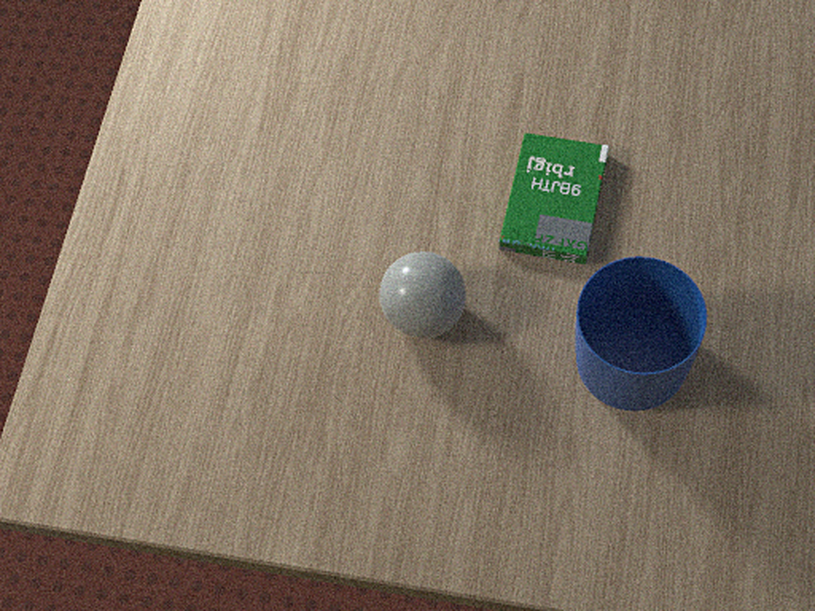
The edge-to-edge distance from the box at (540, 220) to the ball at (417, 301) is 41 mm.
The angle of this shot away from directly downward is 25 degrees.
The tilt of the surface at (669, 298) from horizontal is 88 degrees.
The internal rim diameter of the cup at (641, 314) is 75 mm.
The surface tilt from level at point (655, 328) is 0 degrees.
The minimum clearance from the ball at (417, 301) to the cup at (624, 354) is 74 mm.
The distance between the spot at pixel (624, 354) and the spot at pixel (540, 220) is 108 mm.
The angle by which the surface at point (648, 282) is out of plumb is 2 degrees.
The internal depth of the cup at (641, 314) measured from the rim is 70 mm.
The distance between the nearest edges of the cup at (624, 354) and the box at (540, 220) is 37 mm.
